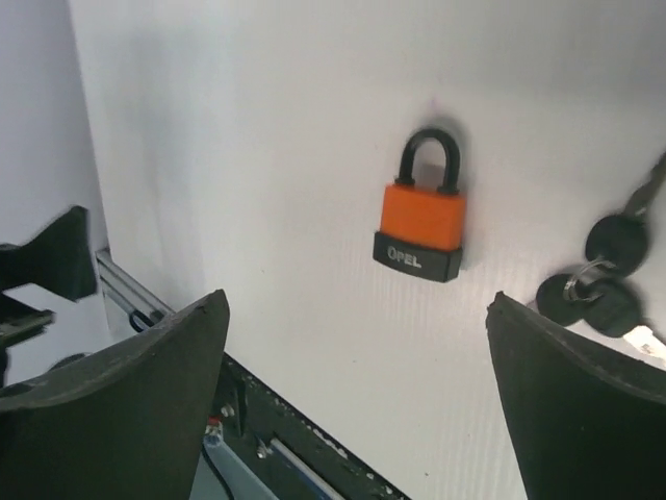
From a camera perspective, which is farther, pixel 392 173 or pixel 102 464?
pixel 392 173

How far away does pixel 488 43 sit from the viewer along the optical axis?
0.189 meters

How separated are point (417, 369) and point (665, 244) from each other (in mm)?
150

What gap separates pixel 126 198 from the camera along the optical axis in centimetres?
56.1

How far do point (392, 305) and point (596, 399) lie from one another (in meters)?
0.193

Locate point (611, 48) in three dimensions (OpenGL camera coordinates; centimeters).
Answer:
(10.1, 7.3, -15.6)

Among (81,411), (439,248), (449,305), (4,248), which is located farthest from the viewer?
(4,248)

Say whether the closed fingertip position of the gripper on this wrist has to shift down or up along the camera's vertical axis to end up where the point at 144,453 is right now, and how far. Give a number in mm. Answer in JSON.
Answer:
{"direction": "down", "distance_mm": 24}

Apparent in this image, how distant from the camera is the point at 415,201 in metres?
0.214

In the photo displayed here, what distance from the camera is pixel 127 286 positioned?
63.6 cm

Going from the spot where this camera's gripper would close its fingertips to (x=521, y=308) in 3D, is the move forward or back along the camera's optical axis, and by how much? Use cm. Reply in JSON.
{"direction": "back", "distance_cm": 3.0}

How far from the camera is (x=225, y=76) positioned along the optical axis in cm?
34.2

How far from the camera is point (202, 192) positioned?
1.353 ft

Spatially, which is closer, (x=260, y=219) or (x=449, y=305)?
(x=449, y=305)

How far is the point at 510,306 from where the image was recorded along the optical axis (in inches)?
4.85

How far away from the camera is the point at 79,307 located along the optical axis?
0.724 metres

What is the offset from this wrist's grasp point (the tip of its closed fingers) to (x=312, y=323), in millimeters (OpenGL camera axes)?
(-23, -37, -186)

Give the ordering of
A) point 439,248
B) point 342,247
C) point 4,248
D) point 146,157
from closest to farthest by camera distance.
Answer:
point 439,248
point 342,247
point 4,248
point 146,157

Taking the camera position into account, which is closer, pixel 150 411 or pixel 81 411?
pixel 81 411

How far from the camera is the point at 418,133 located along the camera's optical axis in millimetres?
217

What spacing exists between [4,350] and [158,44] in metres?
0.279

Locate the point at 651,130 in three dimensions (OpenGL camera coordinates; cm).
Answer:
(11.4, 4.3, -15.2)

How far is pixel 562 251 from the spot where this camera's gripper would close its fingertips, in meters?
0.099

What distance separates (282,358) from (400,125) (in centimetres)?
22.7

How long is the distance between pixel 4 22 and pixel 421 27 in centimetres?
58.6

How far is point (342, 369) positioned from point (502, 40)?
23.0cm

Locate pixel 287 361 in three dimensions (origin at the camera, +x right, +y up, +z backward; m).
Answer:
(-0.037, -0.092, -0.374)
